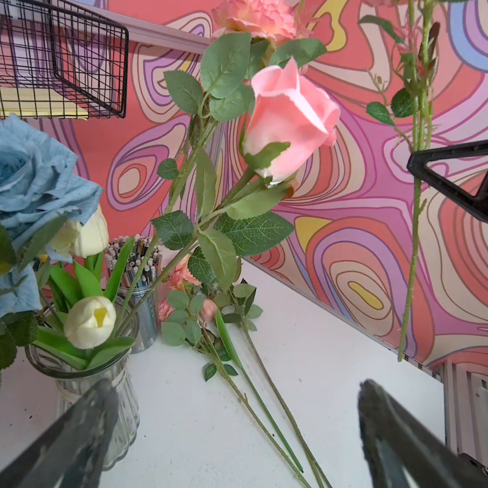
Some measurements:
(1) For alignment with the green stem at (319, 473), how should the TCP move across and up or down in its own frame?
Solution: 12.6 centimetres right, 37.5 centimetres down
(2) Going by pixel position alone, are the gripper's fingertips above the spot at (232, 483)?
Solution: Yes
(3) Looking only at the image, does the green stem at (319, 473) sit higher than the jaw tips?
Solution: No
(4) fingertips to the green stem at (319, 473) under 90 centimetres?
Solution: Yes
